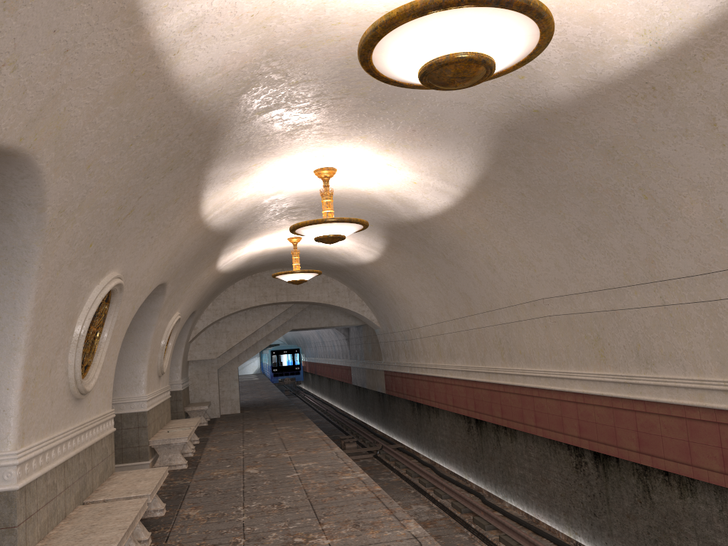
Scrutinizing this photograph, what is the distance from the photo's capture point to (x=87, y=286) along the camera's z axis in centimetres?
542

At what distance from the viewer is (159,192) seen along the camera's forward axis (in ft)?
18.7

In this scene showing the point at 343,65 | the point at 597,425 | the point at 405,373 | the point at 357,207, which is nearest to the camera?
the point at 343,65

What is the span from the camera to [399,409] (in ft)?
56.6

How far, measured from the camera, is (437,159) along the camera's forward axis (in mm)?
7215

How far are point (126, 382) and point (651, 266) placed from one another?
795 cm

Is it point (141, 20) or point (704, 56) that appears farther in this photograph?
point (704, 56)

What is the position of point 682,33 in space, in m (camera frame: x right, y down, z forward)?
(1.99, -1.49, 3.94)

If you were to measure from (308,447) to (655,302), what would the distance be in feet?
23.3

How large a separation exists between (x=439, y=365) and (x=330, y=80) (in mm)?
8816

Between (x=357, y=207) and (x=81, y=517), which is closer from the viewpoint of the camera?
(x=81, y=517)

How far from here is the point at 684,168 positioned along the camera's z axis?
4.89m

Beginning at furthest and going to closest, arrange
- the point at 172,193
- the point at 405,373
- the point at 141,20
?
the point at 405,373
the point at 172,193
the point at 141,20

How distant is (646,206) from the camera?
5545 mm

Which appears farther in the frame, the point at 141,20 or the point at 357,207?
the point at 357,207

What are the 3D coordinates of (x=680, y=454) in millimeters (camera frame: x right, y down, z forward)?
(3017, 1731, 6006)

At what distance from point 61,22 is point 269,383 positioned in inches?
1328

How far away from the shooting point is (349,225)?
7710mm

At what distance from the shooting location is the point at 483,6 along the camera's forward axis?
285cm

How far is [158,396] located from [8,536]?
296 inches

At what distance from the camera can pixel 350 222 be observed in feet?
25.0

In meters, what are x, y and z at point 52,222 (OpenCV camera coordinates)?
(-1.97, -0.32, 3.98)

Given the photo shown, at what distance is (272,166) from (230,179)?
0.55 metres
